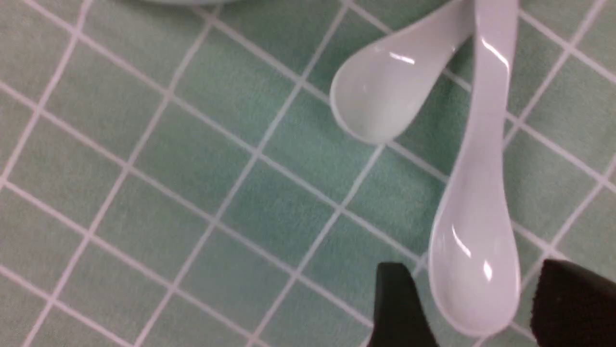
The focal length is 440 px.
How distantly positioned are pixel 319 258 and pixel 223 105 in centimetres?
8.6

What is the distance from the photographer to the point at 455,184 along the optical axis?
198 millimetres

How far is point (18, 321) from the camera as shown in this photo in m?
0.22

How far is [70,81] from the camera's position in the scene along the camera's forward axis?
202 mm

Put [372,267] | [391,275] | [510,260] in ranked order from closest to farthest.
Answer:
[391,275] → [510,260] → [372,267]

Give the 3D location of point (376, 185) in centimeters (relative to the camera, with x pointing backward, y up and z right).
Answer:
(-20.9, -0.2, 2.9)

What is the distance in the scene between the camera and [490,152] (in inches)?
7.61

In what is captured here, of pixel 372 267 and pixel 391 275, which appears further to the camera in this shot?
pixel 372 267

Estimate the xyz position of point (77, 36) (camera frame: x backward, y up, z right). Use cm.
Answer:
(-19.9, 6.6, -10.8)

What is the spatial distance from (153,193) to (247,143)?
0.170ft

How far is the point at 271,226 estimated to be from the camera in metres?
0.21

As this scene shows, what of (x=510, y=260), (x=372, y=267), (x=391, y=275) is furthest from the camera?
(x=372, y=267)

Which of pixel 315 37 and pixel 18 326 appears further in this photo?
pixel 18 326

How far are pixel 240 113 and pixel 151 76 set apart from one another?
4.4cm

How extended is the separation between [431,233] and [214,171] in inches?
4.17

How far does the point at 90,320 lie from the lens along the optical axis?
0.725ft

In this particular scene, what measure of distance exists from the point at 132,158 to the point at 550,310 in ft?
0.60

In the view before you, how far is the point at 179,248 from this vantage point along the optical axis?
21.5 centimetres

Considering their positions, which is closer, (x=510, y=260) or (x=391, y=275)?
(x=391, y=275)

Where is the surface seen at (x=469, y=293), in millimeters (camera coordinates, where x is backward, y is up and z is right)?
(-194, -49, 68)

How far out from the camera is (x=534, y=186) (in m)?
0.21

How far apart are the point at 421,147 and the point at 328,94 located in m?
0.05

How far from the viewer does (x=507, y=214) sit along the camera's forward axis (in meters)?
0.20
